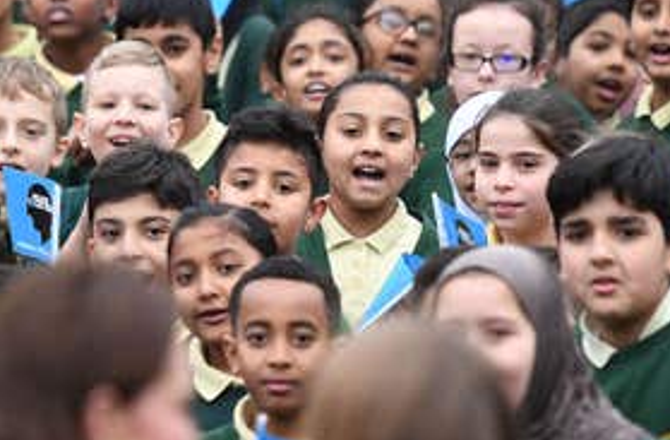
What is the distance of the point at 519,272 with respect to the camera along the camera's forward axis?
38.8 feet

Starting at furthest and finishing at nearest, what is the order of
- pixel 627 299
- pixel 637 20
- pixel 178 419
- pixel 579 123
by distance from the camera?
pixel 637 20 → pixel 579 123 → pixel 627 299 → pixel 178 419

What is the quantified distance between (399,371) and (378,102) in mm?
9926

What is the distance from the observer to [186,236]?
15.6 meters

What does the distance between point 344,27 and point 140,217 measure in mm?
3705

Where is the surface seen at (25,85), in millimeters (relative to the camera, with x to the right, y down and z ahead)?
(-951, -413, 19149)

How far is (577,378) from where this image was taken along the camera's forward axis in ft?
39.3

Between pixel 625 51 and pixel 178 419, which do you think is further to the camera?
pixel 625 51

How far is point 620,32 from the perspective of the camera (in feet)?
66.2

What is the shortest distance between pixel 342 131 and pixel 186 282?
2112mm

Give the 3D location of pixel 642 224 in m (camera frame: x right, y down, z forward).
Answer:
(0.66, 0.01, 13.42)

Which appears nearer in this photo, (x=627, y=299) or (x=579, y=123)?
(x=627, y=299)

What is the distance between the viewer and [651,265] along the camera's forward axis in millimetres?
13357

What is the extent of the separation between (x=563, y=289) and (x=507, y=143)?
136 inches

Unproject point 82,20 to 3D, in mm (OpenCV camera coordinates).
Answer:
(-883, -698, 21858)

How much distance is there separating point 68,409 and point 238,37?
1445cm

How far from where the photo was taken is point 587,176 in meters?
13.5

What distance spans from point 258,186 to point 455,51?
9.15ft

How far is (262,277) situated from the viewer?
14.2 m

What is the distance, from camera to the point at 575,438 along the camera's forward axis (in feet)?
38.9

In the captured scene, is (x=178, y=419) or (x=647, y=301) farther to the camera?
(x=647, y=301)

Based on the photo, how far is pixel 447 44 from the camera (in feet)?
67.0

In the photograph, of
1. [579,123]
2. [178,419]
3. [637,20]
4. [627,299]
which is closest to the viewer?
[178,419]
